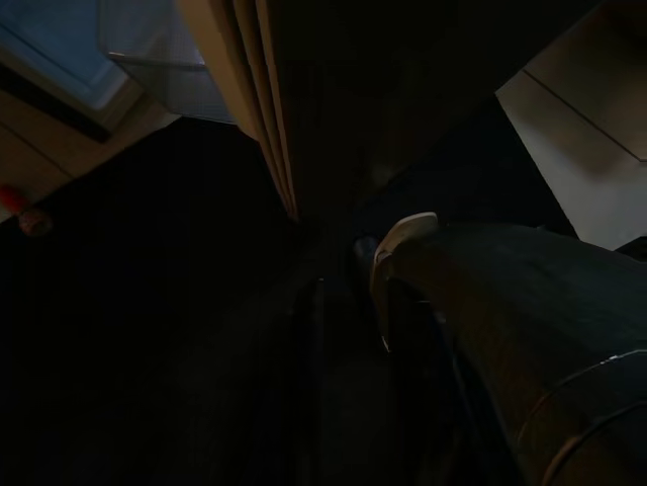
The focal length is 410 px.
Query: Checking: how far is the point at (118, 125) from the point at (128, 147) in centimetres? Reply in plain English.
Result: The point at (128, 147) lies at a distance from the point at (118, 125) of about 3.7 centimeters.
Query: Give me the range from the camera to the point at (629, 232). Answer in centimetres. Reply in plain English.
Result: The camera is separated from the point at (629, 232) by 65.2 centimeters.
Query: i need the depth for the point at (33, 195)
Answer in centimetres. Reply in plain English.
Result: The z-distance from the camera to the point at (33, 195) is 60.3 centimeters.
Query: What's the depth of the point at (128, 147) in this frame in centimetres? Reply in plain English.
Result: Relative to the camera, the point at (128, 147) sits at a depth of 61.2 centimeters.
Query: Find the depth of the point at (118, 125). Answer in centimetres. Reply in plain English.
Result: The estimated depth of the point at (118, 125) from the camera is 61.1 centimeters.
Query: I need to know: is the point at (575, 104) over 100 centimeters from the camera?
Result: No.
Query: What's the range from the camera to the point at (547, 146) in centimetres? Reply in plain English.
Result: Seen from the camera, the point at (547, 146) lies at a depth of 65.1 centimeters.
